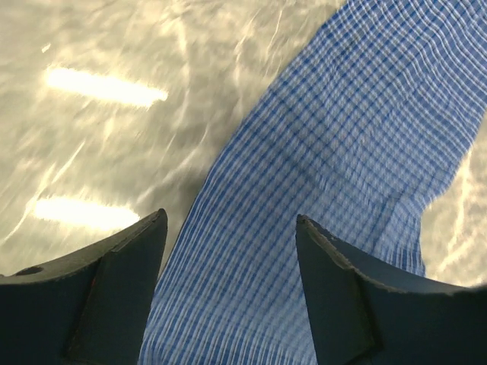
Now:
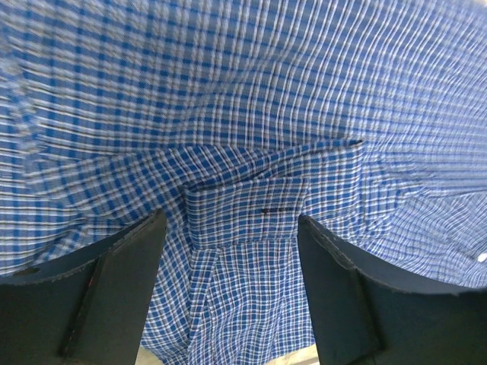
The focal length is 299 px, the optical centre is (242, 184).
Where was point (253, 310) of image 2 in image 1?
out of view
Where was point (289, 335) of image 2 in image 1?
out of view
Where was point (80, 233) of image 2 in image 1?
out of view
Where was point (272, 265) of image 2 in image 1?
out of view
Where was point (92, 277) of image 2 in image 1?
on the gripper
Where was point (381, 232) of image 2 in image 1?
out of view
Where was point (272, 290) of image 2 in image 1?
out of view
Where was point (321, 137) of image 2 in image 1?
out of view
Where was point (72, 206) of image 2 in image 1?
out of view
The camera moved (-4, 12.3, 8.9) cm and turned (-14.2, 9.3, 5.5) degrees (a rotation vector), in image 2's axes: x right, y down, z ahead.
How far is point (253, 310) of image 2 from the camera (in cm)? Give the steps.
Match in image 1: out of view, so can't triangulate
Depth by eye ≈ 22.9 cm
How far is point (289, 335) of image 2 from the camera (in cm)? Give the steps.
Match in image 1: out of view, so can't triangulate
Depth by eye ≈ 25.9 cm
